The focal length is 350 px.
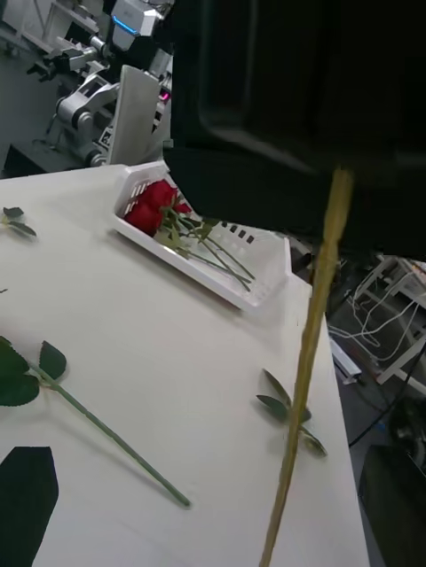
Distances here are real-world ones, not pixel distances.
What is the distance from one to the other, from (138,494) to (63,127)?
2.18m

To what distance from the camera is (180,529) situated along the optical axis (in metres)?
0.31

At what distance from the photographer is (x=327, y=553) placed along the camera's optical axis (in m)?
0.36

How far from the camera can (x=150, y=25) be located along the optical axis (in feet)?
6.14

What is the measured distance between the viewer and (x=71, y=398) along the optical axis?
33.8 centimetres

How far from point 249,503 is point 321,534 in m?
0.09

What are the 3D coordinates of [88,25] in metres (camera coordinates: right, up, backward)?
(-1.877, 3.971, -5.265)

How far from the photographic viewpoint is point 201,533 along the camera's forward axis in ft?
1.02

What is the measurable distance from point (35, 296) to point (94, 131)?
198.5cm

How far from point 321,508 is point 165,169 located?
71.8 centimetres

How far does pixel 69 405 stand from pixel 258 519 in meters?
0.23

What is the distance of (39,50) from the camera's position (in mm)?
5511

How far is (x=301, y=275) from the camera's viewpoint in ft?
4.56

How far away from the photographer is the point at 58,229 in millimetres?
575

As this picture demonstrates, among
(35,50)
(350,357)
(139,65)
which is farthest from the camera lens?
(35,50)

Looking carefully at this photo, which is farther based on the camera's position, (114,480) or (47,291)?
(47,291)

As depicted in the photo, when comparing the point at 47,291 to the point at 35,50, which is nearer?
the point at 47,291

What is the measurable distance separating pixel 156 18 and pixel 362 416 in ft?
8.53

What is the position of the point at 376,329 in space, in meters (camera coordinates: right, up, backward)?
(1.657, -0.455, -3.466)

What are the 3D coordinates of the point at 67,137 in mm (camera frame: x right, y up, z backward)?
(-882, 899, -2118)

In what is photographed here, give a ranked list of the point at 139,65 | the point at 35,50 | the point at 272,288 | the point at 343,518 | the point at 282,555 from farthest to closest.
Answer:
the point at 35,50, the point at 139,65, the point at 272,288, the point at 343,518, the point at 282,555

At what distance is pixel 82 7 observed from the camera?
5.28 m
